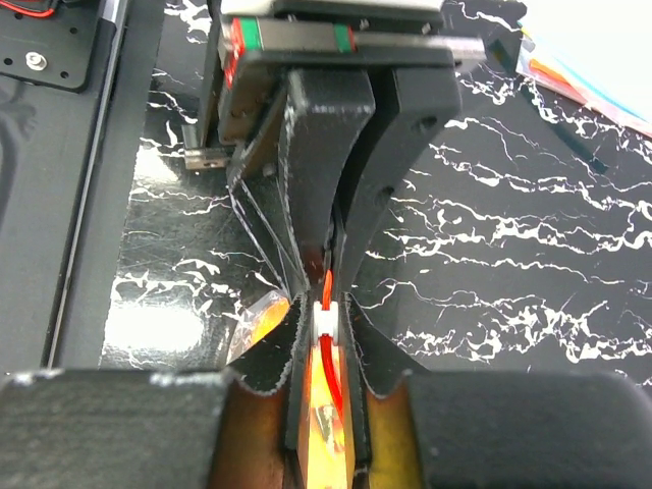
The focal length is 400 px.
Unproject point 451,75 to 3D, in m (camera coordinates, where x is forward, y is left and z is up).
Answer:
(0.110, -0.034, 0.048)

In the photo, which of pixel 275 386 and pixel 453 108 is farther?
pixel 453 108

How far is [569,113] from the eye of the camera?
494 millimetres

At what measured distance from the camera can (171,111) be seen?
361 millimetres

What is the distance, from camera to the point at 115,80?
35.2cm

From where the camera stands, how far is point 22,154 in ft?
1.060

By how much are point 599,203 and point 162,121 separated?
0.512 metres

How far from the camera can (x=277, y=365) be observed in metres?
0.083

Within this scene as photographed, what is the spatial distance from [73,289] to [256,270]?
152 millimetres

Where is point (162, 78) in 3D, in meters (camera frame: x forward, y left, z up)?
(0.361, 0.153, 0.155)

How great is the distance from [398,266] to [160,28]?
322 mm

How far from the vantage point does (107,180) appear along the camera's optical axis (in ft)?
1.125

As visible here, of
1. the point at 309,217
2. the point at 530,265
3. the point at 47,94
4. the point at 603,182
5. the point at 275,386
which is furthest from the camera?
the point at 603,182

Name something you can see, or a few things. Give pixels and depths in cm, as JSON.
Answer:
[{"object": "zipper", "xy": [326, 295], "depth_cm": 15.3}]

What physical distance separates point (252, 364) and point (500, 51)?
0.516 metres

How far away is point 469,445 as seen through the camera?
0.032 m

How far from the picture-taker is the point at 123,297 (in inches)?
13.31

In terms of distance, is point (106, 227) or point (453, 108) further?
point (106, 227)
